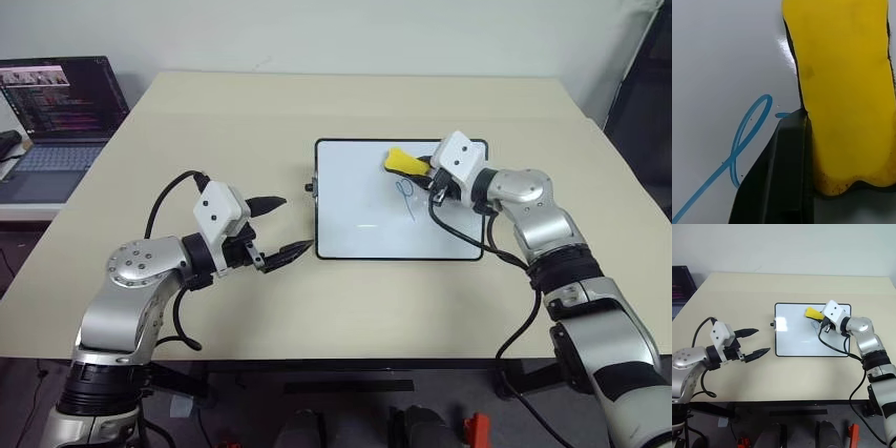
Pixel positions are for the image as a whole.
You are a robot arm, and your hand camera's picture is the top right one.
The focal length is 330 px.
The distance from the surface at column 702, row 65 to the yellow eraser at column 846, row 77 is 6.4 cm.
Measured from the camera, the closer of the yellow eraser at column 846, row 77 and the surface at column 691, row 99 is the yellow eraser at column 846, row 77.
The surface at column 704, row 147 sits 12.6 cm from the camera.
